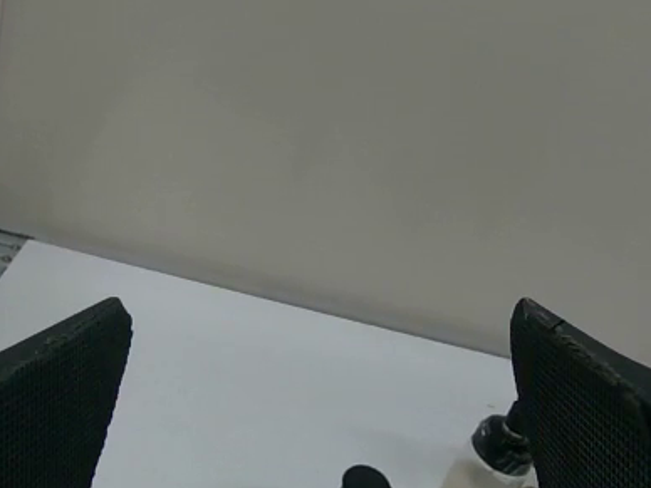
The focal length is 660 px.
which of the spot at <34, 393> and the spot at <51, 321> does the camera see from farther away spot at <51, 321>
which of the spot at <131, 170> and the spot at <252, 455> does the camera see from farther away spot at <131, 170>
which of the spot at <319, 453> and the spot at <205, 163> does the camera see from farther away spot at <205, 163>
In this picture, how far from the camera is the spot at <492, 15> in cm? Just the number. 73.7
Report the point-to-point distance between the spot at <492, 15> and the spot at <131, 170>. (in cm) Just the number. 46.5
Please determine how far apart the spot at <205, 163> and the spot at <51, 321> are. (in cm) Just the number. 25.6
